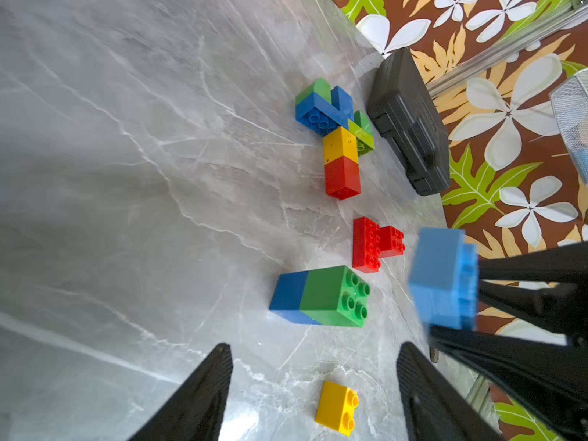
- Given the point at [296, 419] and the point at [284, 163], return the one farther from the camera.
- The point at [284, 163]
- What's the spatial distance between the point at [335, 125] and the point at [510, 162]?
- Roughly 55.6 centimeters
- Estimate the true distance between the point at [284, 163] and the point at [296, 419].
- Roughly 22.3 centimeters
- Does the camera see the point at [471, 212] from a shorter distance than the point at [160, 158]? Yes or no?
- No
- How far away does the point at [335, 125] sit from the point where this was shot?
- Roughly 31.0 centimeters
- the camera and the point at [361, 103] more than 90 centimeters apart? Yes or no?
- No
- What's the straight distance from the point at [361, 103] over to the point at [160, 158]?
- Roughly 35.9 centimeters
